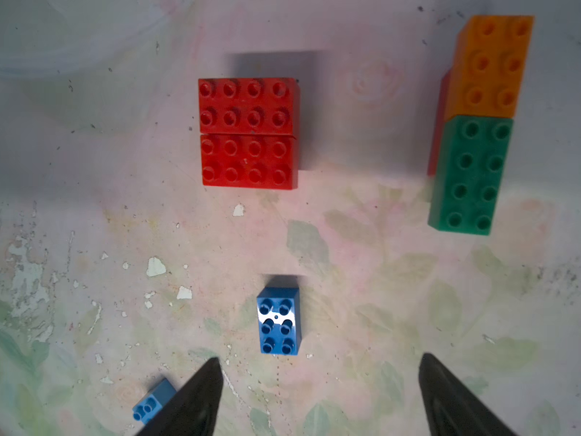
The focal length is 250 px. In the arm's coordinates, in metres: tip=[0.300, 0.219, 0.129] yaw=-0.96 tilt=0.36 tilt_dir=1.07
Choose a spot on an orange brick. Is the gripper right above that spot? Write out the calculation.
Orange brick: pixel (494, 37)
Going straight down, the gripper lands at: (338, 269)
Gap right in the image ≈ 0.084 m
Gap up in the image ≈ 0.140 m
Image right, in the arm's axes = (cos(yaw), sin(yaw)) = (cos(-0.96), sin(-0.96)) = (0.574, -0.819)
Image up, in the arm's axes = (-sin(yaw), cos(yaw)) = (0.819, 0.574)
Move = gap right * image right + gap up * image up = 0.084 * (0.574, -0.819) + 0.140 * (0.819, 0.574) = (0.163, 0.012) m
Target = tip + move = (0.300, 0.219) + (0.163, 0.012) = (0.463, 0.231) m
Distance to move = sqrt(0.163^2 + 0.012^2) = 0.163 m
Lined up (within 0.02 m)? 0.163 >= 0.02, so no
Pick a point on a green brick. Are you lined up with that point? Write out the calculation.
Green brick: pixel (474, 137)
Going straight down, the gripper lands at: (338, 269)
Gap right in the image ≈ 0.079 m
Gap up in the image ≈ 0.091 m
Image right, in the arm's axes = (cos(yaw), sin(yaw)) = (cos(-0.96), sin(-0.96)) = (0.574, -0.819)
Image up, in the arm's axes = (-sin(yaw), cos(yaw)) = (0.819, 0.574)
Move = gap right * image right + gap up * image up = 0.079 * (0.574, -0.819) + 0.091 * (0.819, 0.574) = (0.120, -0.012) m
Target = tip + move = (0.300, 0.219) + (0.120, -0.012) = (0.420, 0.207) m
Distance to move = sqrt(0.120^2 + (-0.012)^2) = 0.121 m
Lined up (within 0.02 m)? 0.121 >= 0.02, so no
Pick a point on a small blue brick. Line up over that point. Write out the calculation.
Small blue brick: pixel (278, 300)
Going straight down, the gripper lands at: (338, 269)
Gap right in the image ≈ -0.045 m
Gap up in the image ≈ -0.021 m
Image right, in the arm's axes = (cos(yaw), sin(yaw)) = (cos(-0.96), sin(-0.96)) = (0.574, -0.819)
Image up, in the arm's axes = (-sin(yaw), cos(yaw)) = (0.819, 0.574)
Move = gap right * image right + gap up * image up = -0.045 * (0.574, -0.819) + (-0.021) * (0.819, 0.574) = (-0.043, 0.025) m
Target = tip + move = (0.300, 0.219) + (-0.043, 0.025) = (0.257, 0.244) m
Distance to move = sqrt((-0.043)^2 + 0.025^2) = 0.050 m
Lined up before the move (within 0.02 m)? 0.050 >= 0.02, so no
